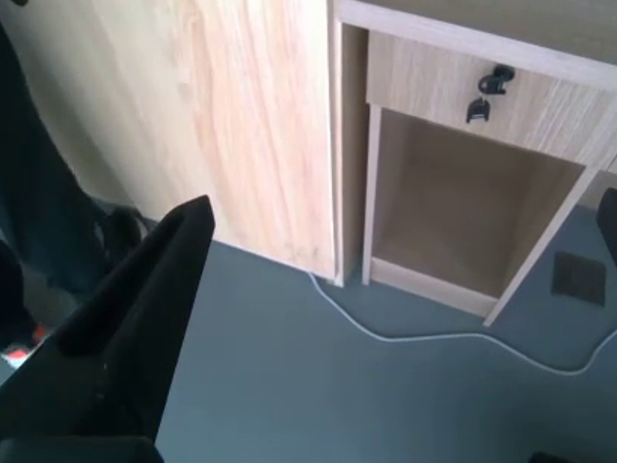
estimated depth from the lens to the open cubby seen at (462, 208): 102 cm
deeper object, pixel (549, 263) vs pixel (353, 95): pixel (549, 263)
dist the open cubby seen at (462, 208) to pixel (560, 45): 62 cm
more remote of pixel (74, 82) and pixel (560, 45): pixel (74, 82)
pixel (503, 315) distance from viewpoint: 101 cm
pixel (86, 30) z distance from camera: 68 cm
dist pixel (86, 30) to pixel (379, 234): 59 cm
